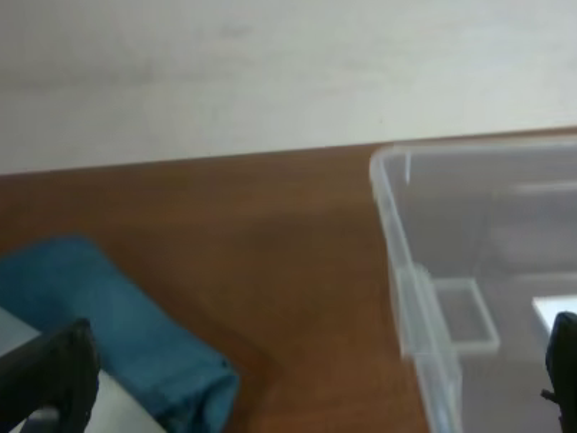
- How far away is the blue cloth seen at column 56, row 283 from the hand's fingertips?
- Around 13.5 inches.
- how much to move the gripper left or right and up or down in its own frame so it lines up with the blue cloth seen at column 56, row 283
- Left: 8.3 inches, then down: 6.4 inches.
